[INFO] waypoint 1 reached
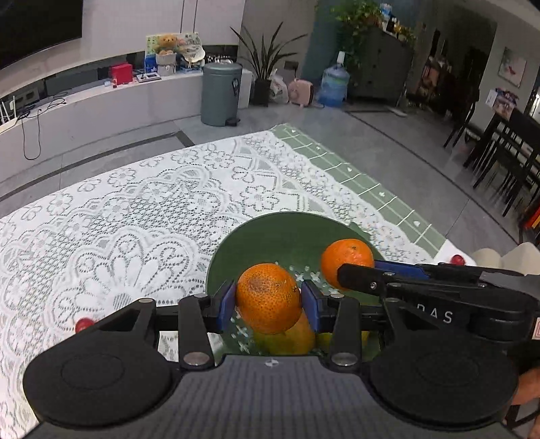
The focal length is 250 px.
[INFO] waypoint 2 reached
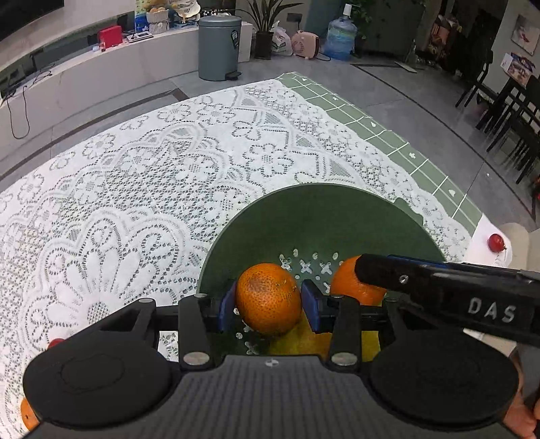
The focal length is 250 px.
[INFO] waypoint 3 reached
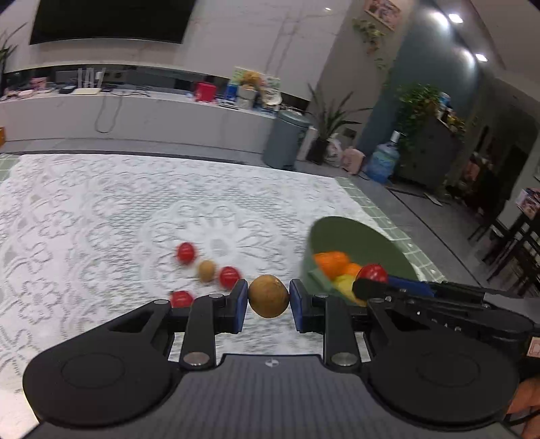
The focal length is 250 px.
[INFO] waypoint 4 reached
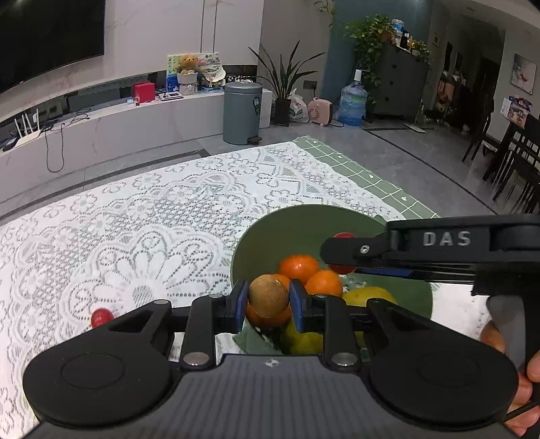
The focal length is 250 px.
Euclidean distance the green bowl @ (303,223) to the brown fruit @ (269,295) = 0.164 m.
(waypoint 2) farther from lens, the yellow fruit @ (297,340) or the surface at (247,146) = The surface at (247,146).
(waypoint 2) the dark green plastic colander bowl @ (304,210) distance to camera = 0.208 m.
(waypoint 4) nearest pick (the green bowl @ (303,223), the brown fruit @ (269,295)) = The brown fruit.
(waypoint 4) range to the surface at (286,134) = 1.858 m.
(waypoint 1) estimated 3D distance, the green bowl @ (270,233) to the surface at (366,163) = 1.448 m.
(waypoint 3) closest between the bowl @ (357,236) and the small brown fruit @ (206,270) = The small brown fruit.
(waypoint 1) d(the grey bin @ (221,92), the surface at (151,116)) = 0.486 m.
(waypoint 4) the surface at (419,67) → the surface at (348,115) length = 1.552 m.
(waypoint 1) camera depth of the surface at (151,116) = 1.403 m.
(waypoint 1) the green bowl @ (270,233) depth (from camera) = 0.294 m.
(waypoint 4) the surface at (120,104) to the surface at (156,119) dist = 0.331 m.
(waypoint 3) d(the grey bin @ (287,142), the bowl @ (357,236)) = 1.400 m.
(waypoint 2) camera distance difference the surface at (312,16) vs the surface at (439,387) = 1.662 m.
